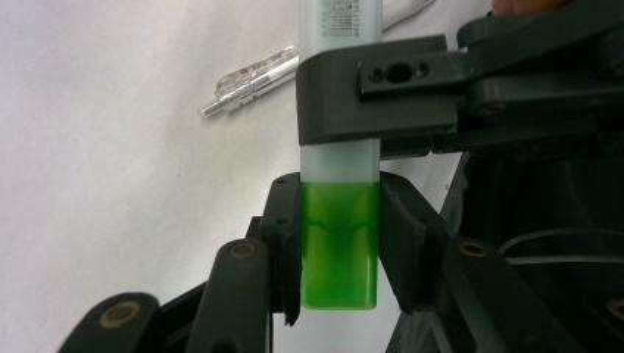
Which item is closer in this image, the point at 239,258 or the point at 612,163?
the point at 239,258

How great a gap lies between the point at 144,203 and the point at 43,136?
0.177 ft

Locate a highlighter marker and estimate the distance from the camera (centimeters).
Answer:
(339, 221), 8.0 centimeters

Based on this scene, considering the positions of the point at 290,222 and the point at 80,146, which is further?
the point at 80,146

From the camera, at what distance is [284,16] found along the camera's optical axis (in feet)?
0.551

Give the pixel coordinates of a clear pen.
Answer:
[250, 78]

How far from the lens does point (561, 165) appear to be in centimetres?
25.4

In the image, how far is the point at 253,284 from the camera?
0.184ft

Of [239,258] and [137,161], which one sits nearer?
[239,258]

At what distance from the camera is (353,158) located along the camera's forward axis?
7.9 cm

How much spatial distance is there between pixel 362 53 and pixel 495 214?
25.2 centimetres

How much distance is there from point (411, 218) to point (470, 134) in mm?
39

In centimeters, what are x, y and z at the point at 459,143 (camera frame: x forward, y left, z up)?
(10.9, -5.1, 1.1)

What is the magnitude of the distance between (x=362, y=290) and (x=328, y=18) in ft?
0.225

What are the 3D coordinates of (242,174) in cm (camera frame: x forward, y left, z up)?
(16.6, 3.6, 0.1)

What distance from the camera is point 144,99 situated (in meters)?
0.155

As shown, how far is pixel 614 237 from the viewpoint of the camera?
233mm

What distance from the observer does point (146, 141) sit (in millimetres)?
156

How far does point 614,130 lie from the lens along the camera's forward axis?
0.099 m
